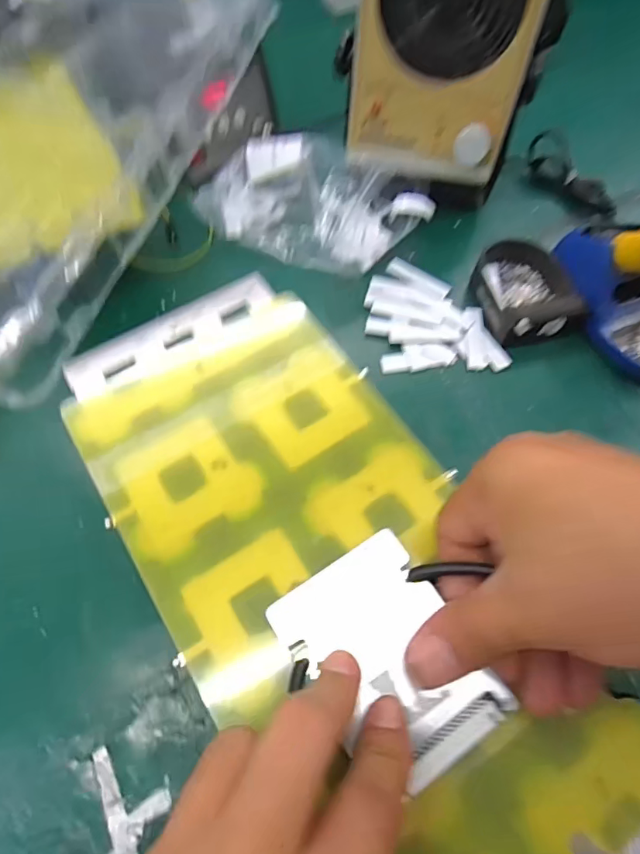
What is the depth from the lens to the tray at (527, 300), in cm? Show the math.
Edges: (493, 243), (550, 338)
Physical size across the line of sight ≈ 10.0 cm
Size in pixels = √((550 - 493)² + (338 - 243)²) = 111 px
Focal length ≈ 500 px
Distance from the camera = focal length · physical size / size in pixels = 500 · 10.0 / 111 = 45.0 cm
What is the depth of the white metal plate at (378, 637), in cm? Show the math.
Edges: (316, 574), (459, 761)
Physical size across the line of sight ≈ 9.1 cm
Size in pixels = √((459 - 316)² + (761 - 574)²) = 235 px
Distance from the camera = focal length · physical size / size in pixels = 500 · 9.1 / 235 = 19.4 cm
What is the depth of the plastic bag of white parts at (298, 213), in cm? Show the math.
Edges: (192, 202), (434, 212)
Physical size across the line of sight ≈ 23.7 cm
Size in pixels = √((434 - 192)² + (212 - 202)²) = 242 px
Distance from the camera = focal length · physical size / size in pixels = 500 · 23.7 / 242 = 49.0 cm
